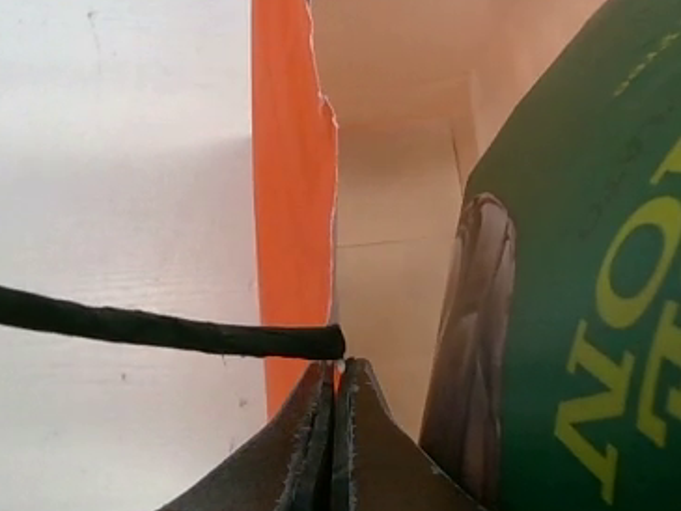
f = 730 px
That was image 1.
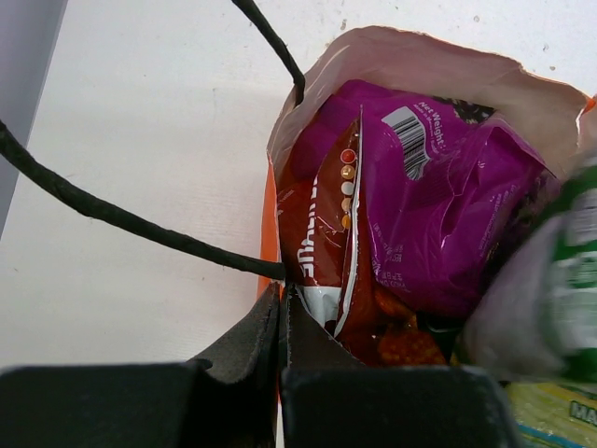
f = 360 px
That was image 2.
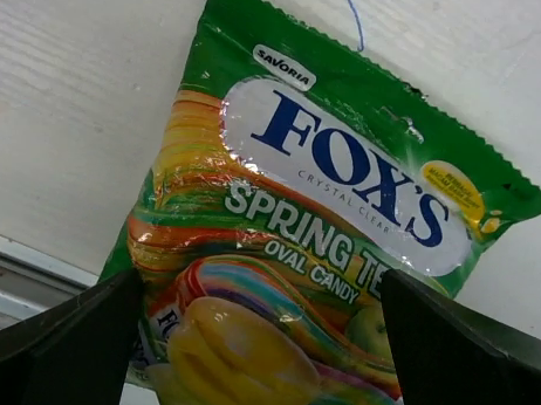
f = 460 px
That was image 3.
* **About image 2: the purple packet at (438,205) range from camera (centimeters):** 15
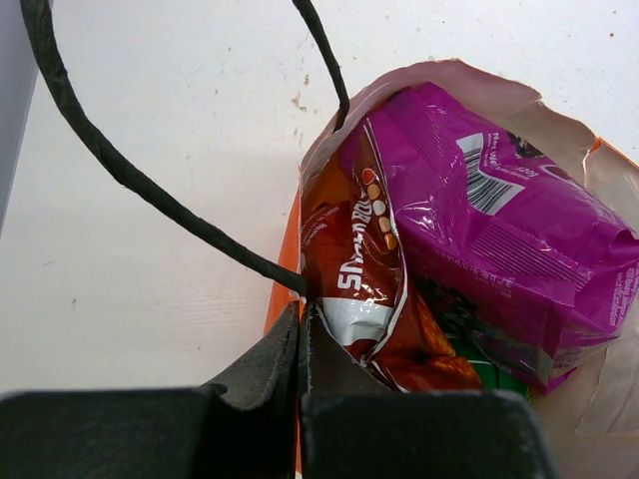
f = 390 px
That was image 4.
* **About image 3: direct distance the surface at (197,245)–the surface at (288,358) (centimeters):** 4
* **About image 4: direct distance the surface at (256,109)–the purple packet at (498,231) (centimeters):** 36
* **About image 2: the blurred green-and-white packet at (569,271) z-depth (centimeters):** 11
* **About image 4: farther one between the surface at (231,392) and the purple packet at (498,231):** purple packet at (498,231)
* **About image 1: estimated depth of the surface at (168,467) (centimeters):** 36
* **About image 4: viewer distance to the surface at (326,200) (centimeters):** 16
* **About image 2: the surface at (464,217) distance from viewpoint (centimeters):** 15
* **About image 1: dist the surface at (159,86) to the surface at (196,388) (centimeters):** 16
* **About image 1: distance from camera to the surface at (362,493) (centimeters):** 8
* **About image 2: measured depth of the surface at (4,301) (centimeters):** 34
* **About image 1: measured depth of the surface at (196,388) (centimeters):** 37
